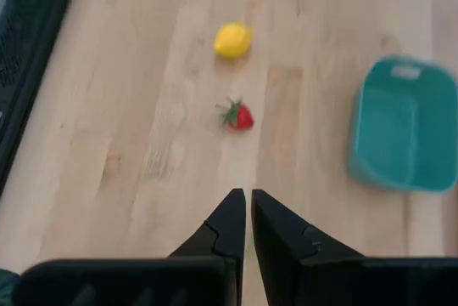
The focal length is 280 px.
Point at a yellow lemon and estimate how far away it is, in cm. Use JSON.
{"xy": [233, 37], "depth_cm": 34.9}
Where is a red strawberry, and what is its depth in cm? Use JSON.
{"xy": [237, 116], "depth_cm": 33.0}
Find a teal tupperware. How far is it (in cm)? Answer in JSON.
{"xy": [404, 133], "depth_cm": 35.8}
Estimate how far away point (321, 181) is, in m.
0.343
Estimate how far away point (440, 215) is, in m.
0.336
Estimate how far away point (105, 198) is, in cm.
32.9
